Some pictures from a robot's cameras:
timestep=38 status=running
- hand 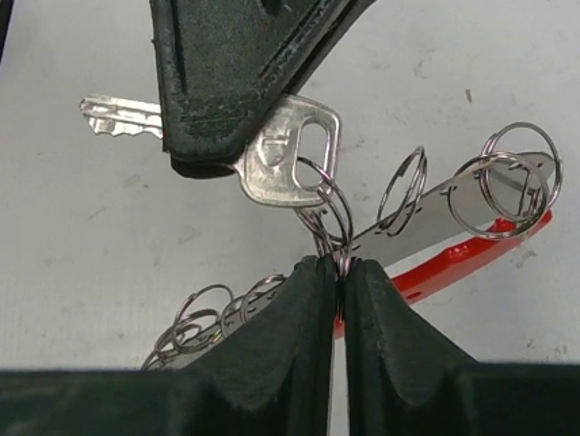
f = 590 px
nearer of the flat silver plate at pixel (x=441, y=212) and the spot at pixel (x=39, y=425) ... The spot at pixel (x=39, y=425)
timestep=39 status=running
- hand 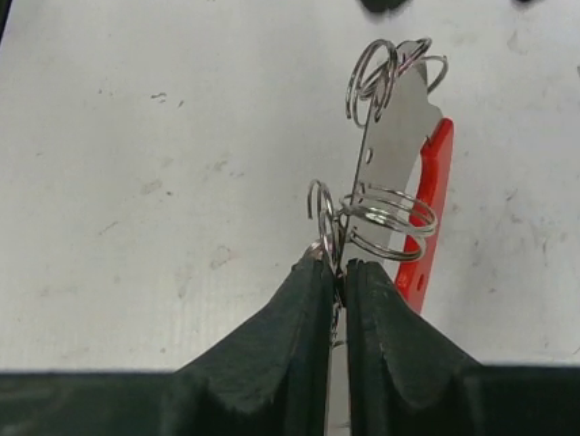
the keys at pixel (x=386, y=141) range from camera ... 0.158 meters
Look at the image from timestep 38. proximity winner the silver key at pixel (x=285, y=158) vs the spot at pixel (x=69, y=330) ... The silver key at pixel (x=285, y=158)
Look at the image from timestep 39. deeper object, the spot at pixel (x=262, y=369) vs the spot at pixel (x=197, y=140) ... The spot at pixel (x=197, y=140)
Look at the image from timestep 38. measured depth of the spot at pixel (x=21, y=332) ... 0.363 meters
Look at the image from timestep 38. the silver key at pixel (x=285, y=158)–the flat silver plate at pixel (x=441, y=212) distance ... 0.040 meters
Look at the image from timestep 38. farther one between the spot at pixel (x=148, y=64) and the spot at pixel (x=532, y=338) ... The spot at pixel (x=148, y=64)
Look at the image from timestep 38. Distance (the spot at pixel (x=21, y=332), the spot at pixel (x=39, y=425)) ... 0.363 meters
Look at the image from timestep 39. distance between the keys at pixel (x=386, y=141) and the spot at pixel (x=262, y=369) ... 0.093 meters
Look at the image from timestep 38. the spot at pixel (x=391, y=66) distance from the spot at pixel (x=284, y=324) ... 0.360 meters
